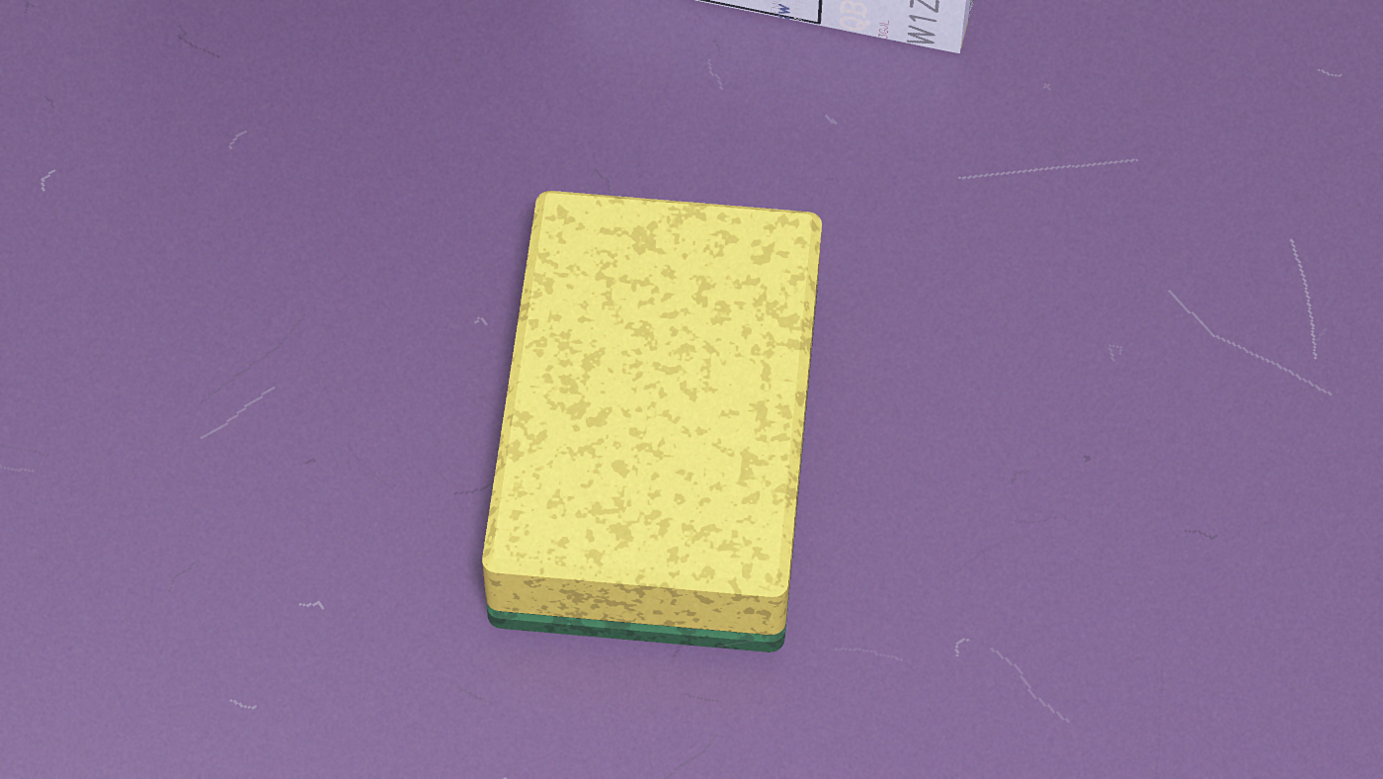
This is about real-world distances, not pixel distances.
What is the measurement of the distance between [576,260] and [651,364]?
0.094ft

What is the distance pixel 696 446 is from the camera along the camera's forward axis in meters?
0.64

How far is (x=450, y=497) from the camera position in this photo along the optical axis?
2.160ft

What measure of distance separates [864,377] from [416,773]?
124mm

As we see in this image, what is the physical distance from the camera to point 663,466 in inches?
24.94

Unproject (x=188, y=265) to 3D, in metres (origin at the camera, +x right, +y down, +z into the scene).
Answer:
(-0.103, -0.025, 0.688)

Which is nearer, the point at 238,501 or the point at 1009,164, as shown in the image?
the point at 238,501

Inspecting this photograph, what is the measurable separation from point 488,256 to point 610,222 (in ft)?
0.12

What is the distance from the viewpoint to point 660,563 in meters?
0.62

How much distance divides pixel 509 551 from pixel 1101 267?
5.75 inches

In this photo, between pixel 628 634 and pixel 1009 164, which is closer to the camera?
pixel 628 634

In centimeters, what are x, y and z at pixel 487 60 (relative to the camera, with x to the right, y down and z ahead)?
(-4.4, -7.0, 71.7)

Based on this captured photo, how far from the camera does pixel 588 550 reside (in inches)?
24.55

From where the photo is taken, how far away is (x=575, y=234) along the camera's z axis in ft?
2.17

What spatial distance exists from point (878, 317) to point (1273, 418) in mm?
82

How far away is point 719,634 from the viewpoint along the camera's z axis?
2.086 feet

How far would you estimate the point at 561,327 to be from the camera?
65.0cm

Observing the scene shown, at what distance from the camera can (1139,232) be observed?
693 mm

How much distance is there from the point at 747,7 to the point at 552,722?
0.17 m

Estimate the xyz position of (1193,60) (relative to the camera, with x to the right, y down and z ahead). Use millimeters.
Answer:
(108, -70, 718)
